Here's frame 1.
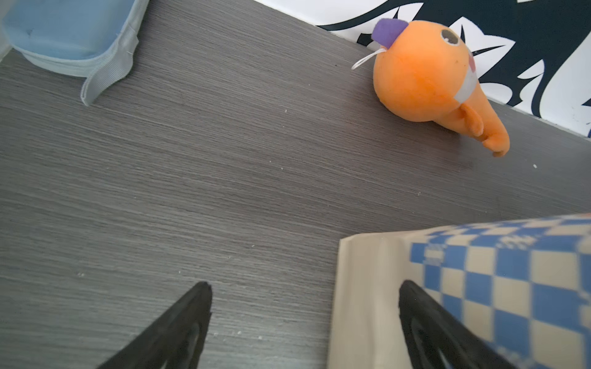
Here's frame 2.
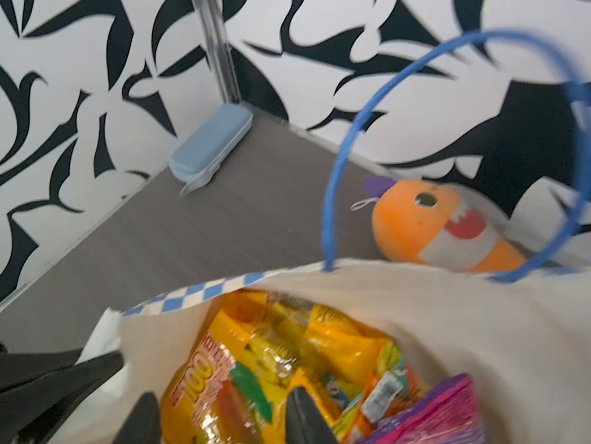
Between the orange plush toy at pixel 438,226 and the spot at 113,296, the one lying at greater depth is the spot at 113,296.
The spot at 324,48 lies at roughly 581 mm from the camera.
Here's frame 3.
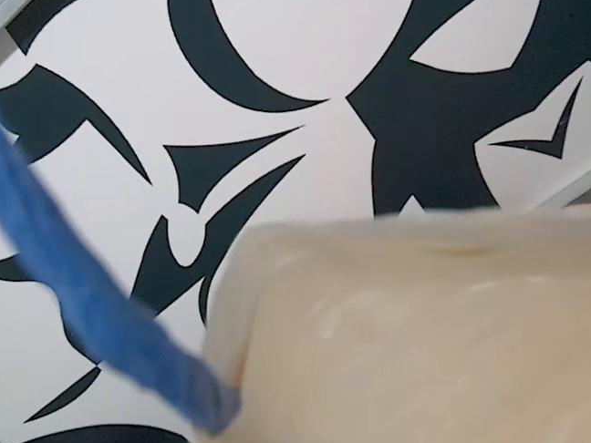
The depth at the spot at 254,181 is 494 mm.
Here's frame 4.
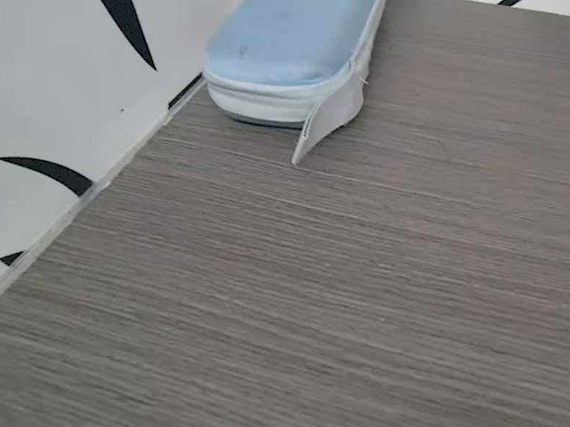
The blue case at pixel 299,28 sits 283 mm from the camera.
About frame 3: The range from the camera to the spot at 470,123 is 512 mm.
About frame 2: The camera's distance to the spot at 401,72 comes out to 511 mm.
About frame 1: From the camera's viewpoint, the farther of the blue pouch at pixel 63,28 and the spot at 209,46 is the spot at 209,46.
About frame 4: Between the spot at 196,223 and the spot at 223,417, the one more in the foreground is the spot at 223,417.
